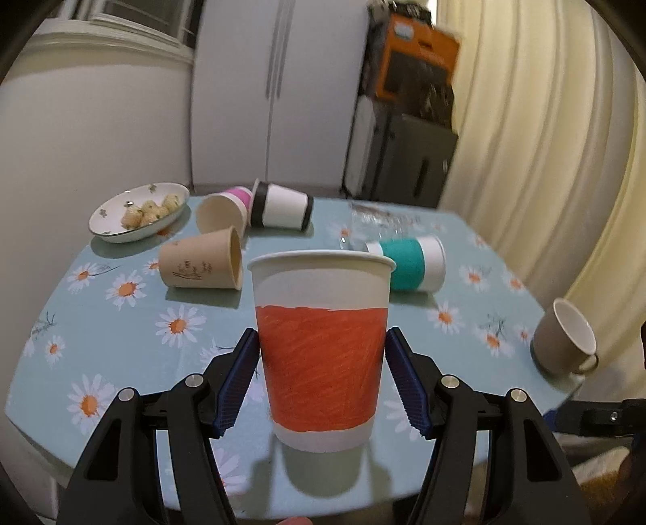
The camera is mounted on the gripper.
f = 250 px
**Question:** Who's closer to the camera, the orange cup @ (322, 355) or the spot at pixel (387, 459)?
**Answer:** orange cup @ (322, 355)

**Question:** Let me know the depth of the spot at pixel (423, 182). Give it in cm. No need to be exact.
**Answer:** 113

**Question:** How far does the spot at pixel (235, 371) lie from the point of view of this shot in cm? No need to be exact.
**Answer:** 8

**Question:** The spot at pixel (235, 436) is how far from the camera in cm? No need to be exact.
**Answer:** 15

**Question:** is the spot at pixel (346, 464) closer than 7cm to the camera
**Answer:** No

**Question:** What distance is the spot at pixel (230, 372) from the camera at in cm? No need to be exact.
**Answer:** 8

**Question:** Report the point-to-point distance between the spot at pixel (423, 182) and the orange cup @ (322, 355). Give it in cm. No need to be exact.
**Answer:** 125

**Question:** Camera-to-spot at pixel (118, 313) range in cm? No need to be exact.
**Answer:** 21

